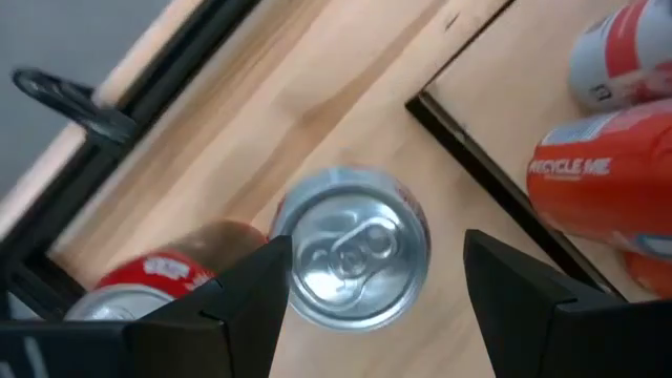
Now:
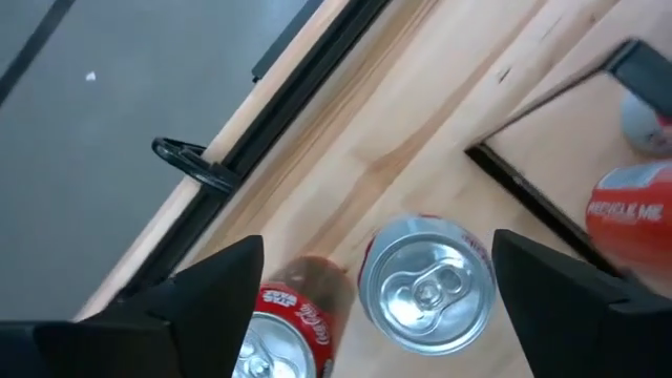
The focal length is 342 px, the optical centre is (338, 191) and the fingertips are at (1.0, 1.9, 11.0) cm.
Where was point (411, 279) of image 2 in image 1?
[330, 242]
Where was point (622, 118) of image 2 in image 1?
[568, 71]
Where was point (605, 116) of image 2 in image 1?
[552, 67]
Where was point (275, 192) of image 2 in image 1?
[188, 145]
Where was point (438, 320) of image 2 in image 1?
[361, 291]
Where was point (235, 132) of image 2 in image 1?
[132, 70]
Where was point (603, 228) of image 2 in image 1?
[543, 187]
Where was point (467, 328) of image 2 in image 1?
[396, 299]
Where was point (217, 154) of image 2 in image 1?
[109, 96]
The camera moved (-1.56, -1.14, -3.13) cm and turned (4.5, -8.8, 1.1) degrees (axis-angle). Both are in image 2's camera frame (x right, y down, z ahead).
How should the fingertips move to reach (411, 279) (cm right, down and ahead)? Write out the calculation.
In image 1: (330, 242)
Lens distortion: small
Corrected for the turn = (330, 242) rotated by (-4.5, 8.8, -1.1) degrees = (384, 270)
Disparity in x = 384 - 411 = -27 px
Pixels from centre = 384 - 338 = 46 px
Depth = (focal length × move right - pixels from centre × move ahead) / disparity = (342 × (-1.56) - 46 × (-3.13)) / (-27) = (-533.52 - (-143.98)) / (-27) = -389.54 / (-27) = 14.4 cm
Right of the camera = (x - centre x) × depth / focal length = (411 - 338) × 14.4 / 342 = 3.1 cm
Down from the camera = (y - centre y) × depth / focal length = (279 - 191) × 14.4 / 342 = 3.7 cm
Offset = (right, down, depth) - fingertips = (3.1, 3.7, 14.4) - (1.0, 1.9, 11.0) = (2.1, 1.8, 3.4) cm
Would the fingertips close on that exact spot? no
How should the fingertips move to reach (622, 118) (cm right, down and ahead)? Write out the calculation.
In image 1: (568, 71)
Lens distortion: small
Corrected for the turn = (568, 71) rotated by (-4.5, 8.8, -1.1) degrees = (643, 82)
Disparity in y = 82 - 118 = -36 px
Pixels from centre = 82 - 191 = -109 px
Depth = (focal length × move down - pixels from centre × move ahead) / disparity = (342 × (-1.14) - (-109) × (-3.13)) / (-36) = (-389.88 - 341.17) / (-36) = -731.05 / (-36) = 20.3 cm
Right of the camera ≈ 17.1 cm
Down from the camera ≈ -4.4 cm
Offset = (right, down, depth) - fingertips = (17.1, -4.4, 20.3) - (1.0, 1.9, 11.0) = (16.1, -6.3, 9.3) cm
Would the fingertips close on that exact spot? no
